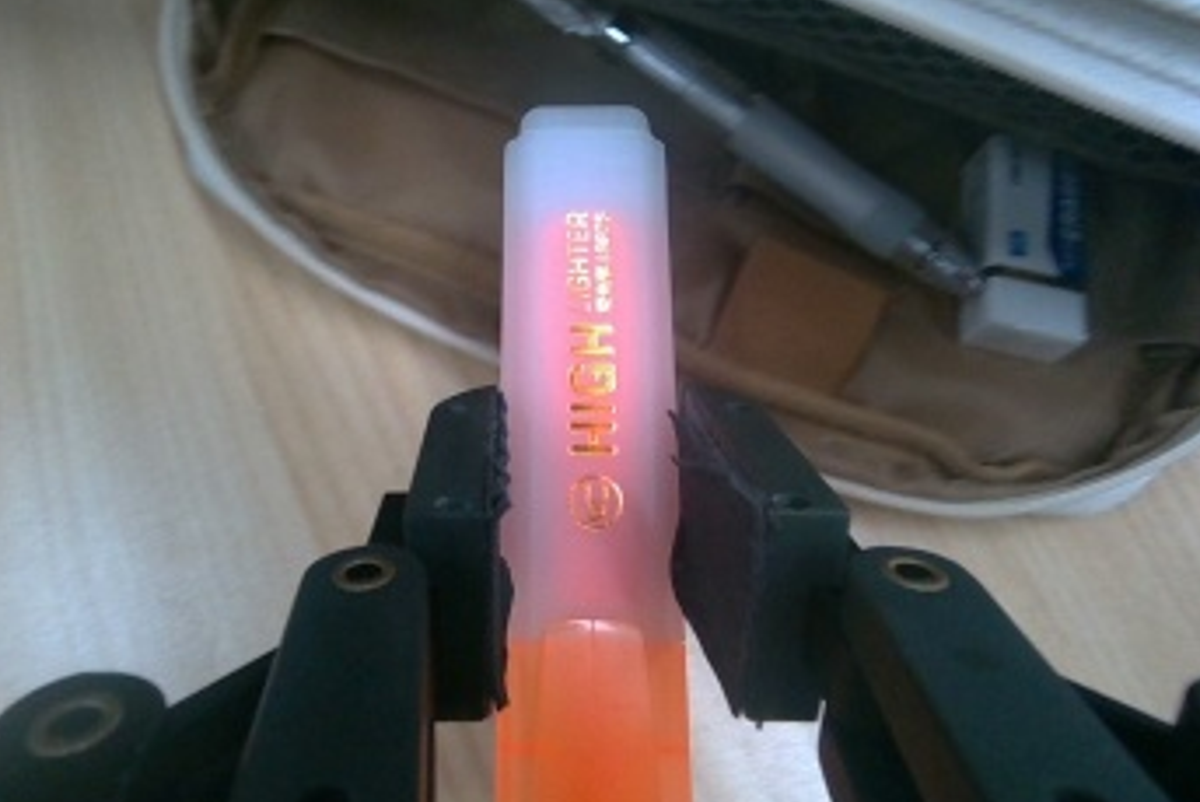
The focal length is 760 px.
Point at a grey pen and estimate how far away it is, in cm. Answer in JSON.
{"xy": [883, 222], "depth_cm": 14.8}
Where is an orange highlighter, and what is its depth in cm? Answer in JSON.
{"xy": [593, 723], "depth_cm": 7.6}
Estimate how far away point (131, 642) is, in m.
0.138
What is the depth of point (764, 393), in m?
0.146
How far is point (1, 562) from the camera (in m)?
0.143
